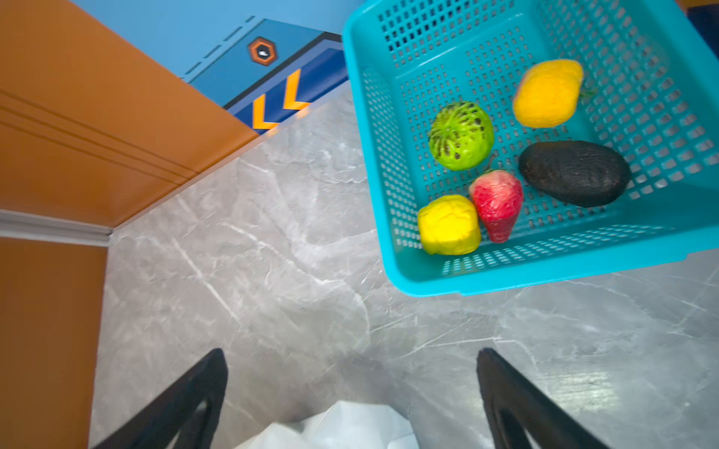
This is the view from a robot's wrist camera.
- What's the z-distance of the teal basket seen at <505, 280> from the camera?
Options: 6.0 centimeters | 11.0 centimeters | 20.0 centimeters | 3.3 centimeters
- 20.0 centimeters
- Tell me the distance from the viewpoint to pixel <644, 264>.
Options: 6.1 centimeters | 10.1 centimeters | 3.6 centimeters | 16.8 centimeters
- 16.8 centimeters
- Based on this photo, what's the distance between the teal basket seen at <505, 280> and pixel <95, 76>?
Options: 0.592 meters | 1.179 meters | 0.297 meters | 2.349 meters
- 0.592 meters
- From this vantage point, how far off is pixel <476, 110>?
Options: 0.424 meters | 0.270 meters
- 0.270 meters
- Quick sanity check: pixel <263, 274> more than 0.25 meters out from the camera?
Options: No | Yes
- Yes
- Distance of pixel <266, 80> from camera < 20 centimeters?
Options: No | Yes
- No
